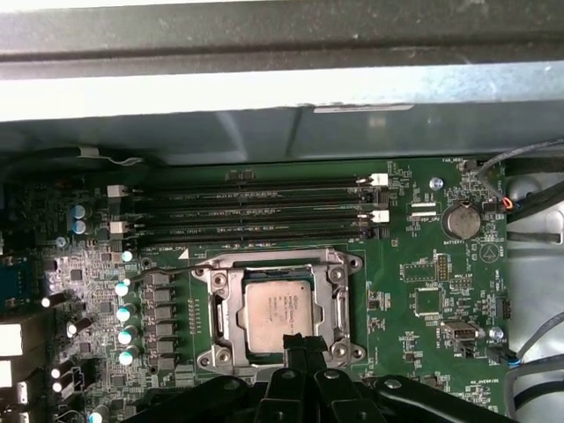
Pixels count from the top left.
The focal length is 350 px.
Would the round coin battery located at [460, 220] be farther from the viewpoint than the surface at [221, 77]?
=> Yes
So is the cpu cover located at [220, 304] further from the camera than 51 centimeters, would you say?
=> No
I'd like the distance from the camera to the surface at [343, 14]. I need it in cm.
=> 6.0 centimeters
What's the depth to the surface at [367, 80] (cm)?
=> 6.2 centimeters
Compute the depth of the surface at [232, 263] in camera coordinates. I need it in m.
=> 0.210 meters
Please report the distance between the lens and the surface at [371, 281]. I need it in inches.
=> 8.4 inches
